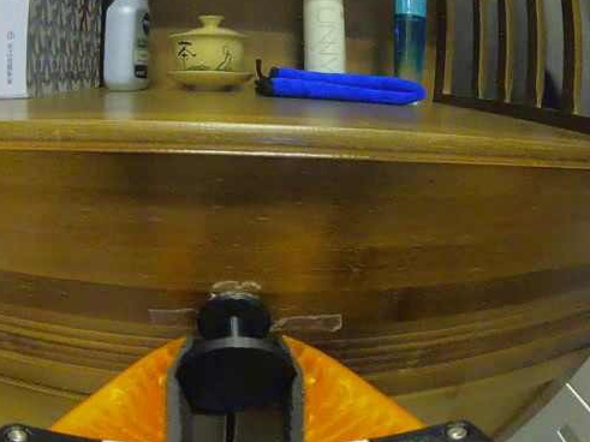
distance camera to the teal bottle at [410, 35]: 343 mm.
the folded blue cloth at [341, 85] camera distance: 298 mm.
farther from lens, the round dark knob at [234, 357] or the spot at pixel [114, 348]: The spot at pixel [114, 348].
the white pump bottle at [325, 15] distance from viewpoint: 334 mm.
sensor-to-spot at pixel [255, 209] distance: 136 mm.
the spot at pixel [437, 27] z distance from camera: 426 mm.
depth to the spot at pixel [37, 328]: 145 mm.
